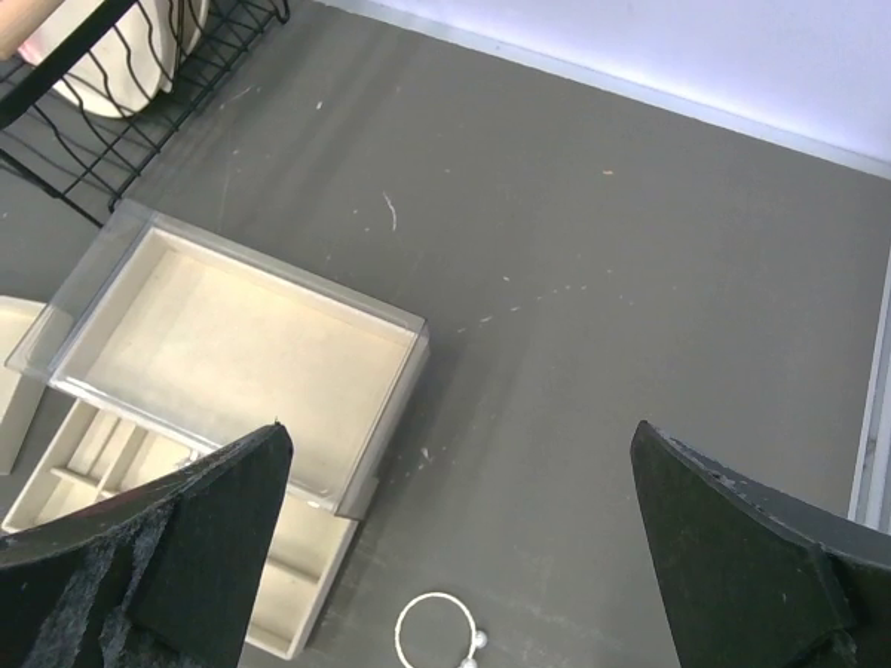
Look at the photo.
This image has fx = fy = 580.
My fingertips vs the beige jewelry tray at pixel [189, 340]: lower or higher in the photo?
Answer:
lower
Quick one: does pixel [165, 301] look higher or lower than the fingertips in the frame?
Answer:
higher
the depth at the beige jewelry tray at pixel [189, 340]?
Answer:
42.6 centimeters
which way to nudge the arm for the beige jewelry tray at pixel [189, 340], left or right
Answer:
left
